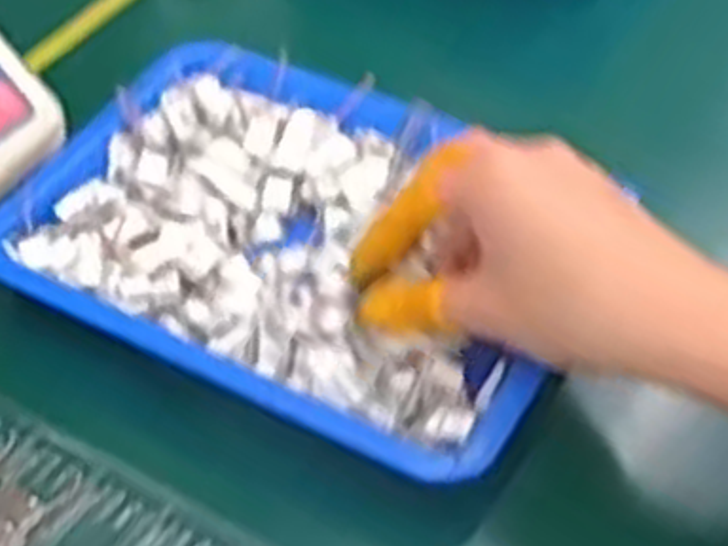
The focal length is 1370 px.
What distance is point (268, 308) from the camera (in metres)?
0.529

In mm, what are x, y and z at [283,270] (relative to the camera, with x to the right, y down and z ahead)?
(-32, -1, 544)

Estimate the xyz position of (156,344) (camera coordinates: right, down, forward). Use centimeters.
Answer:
(-7.5, 2.6, 49.4)

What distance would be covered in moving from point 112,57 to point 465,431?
0.337 metres

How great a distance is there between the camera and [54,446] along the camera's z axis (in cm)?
47.9

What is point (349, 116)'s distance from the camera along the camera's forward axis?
0.603 m

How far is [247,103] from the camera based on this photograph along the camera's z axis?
60.4cm

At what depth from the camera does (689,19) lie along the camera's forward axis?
78.7 centimetres

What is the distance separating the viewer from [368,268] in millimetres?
527

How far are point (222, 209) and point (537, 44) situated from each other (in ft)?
0.890

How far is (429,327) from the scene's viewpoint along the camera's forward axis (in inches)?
20.19

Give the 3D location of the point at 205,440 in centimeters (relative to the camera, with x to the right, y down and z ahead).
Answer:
(-6.0, 6.4, 52.1)

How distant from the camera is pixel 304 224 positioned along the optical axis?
0.566 meters

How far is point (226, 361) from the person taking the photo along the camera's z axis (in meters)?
0.492
